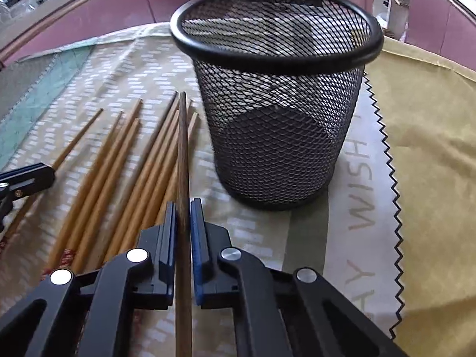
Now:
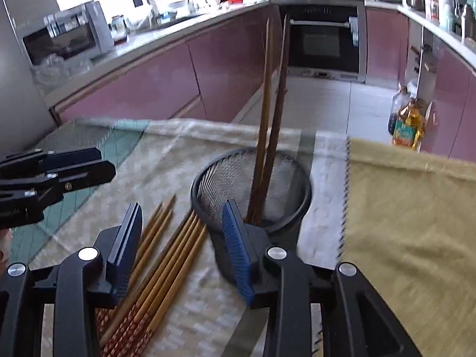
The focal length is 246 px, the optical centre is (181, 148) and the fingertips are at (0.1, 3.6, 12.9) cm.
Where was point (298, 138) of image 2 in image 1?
[290, 25]
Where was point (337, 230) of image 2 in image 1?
[373, 119]
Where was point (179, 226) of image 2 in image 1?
[150, 137]
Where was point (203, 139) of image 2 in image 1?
[169, 36]
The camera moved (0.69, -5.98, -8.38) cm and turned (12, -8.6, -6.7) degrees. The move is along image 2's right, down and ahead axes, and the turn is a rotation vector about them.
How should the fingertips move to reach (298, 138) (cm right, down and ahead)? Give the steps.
In image 1: (290, 25)
Lens distortion: too large to triangulate
Depth ≈ 31.7 cm
Right of the camera ≈ 16.6 cm
Down from the camera ≈ -1.4 cm
From the fingertips = (right, down, depth) − fingertips = (16.6, -1.4, 31.7) − (0.1, 3.6, 12.9) = (16.5, -5.0, 18.8) cm
Between the fingers? no
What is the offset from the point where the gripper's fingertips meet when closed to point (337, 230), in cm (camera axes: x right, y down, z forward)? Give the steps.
In image 1: (373, 119)
Lens distortion: too large to triangulate
Depth ≈ 20.5 cm
Right of the camera ≈ 16.1 cm
Down from the camera ≈ 8.4 cm
From the fingertips = (right, down, depth) − fingertips = (16.1, 8.4, 20.5) − (0.1, 3.6, 12.9) = (16.0, 4.8, 7.6) cm
Between the fingers? no
